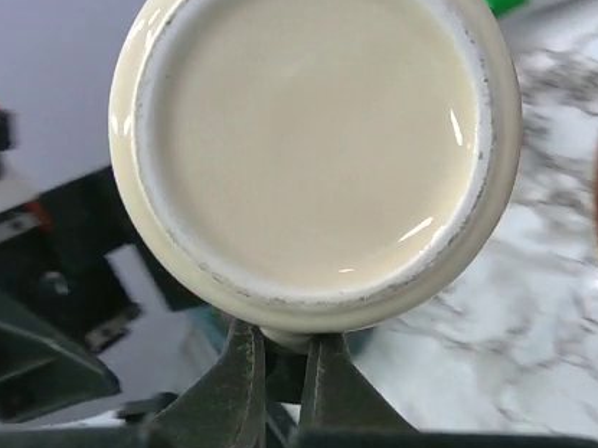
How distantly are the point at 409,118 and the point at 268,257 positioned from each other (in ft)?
0.129

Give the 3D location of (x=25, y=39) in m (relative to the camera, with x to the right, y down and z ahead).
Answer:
(-0.323, -0.217, 0.686)

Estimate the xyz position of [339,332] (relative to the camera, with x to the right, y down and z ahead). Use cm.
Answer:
(0.8, 2.3, 11.8)

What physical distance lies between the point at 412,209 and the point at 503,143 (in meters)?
0.022

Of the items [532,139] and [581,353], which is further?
[532,139]

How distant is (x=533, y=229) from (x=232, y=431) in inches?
15.99

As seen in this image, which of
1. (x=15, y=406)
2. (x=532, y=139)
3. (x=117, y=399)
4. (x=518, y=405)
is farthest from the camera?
(x=117, y=399)

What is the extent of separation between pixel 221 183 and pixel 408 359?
16.26 inches

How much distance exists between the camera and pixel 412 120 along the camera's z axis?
0.367ft

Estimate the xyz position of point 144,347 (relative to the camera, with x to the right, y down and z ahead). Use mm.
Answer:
(-237, 191, 872)

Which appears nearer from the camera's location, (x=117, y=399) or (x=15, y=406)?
(x=15, y=406)

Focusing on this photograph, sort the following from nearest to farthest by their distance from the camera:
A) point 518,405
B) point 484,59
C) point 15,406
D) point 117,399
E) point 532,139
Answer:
point 484,59 < point 15,406 < point 518,405 < point 532,139 < point 117,399

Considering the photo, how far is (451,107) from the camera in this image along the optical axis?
111mm

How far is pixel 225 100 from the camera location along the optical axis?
0.114 meters

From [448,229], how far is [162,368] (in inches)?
33.48

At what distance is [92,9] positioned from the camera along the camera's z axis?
708 millimetres

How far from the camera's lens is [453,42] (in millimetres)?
108

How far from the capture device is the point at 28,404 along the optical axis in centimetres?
28.4

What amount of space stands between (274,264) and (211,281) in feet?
0.043

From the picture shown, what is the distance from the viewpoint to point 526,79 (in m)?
0.492

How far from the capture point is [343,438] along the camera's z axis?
1.31 inches

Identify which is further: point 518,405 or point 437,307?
point 437,307

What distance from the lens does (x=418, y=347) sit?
48.7 centimetres
